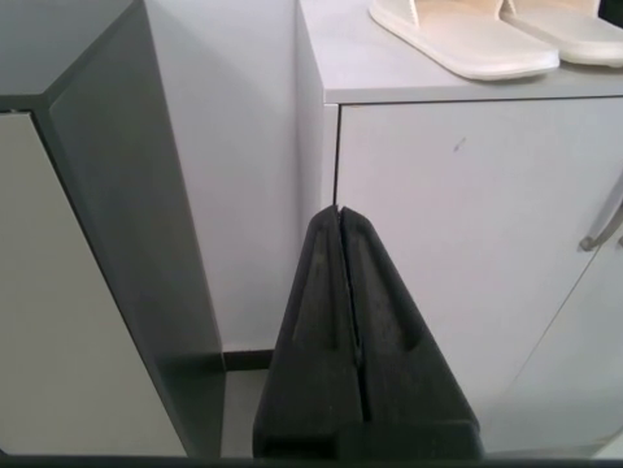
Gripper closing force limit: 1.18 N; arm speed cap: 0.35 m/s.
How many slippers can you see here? There are two slippers.
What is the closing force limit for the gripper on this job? 1.18 N
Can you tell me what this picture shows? A black gripper points toward a gap between a grey-sided cabinet on the left and a white cabinet on the right, which has a pair of cream slippers on top.
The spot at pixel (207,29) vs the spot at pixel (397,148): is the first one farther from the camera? yep
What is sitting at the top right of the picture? A pair of cream slippers
